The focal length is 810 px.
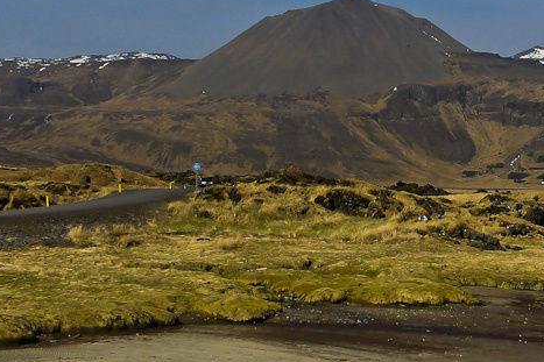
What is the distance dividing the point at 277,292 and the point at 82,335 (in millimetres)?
11288

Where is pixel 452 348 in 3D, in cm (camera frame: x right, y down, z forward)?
(526, 489, 2357)

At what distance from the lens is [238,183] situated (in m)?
63.3

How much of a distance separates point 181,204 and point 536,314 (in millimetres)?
31851

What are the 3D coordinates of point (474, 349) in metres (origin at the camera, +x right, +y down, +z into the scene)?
(5.90, 4.92, 23.55)

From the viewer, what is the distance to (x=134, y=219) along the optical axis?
52.1m

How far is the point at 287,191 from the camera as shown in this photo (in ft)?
198

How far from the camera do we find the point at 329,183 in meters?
67.5

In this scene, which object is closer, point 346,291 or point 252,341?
point 252,341

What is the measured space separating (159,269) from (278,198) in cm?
2401

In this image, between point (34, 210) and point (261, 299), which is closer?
point (261, 299)

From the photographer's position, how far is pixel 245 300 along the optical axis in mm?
29006

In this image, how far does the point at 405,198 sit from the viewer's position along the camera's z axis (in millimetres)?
63305

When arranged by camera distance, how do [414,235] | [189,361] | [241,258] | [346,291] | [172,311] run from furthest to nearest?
[414,235] → [241,258] → [346,291] → [172,311] → [189,361]

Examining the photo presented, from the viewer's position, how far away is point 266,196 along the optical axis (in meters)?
59.4

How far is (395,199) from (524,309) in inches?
1188

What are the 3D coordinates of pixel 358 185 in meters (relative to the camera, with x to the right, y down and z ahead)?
(6.97, 0.39, 65.35)

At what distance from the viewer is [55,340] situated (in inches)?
909

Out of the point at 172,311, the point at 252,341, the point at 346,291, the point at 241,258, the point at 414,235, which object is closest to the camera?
the point at 252,341

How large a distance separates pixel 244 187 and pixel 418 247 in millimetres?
16669

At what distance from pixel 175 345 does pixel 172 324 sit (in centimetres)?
382

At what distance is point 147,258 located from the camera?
39.0 meters

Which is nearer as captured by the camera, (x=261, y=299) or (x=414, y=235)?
(x=261, y=299)
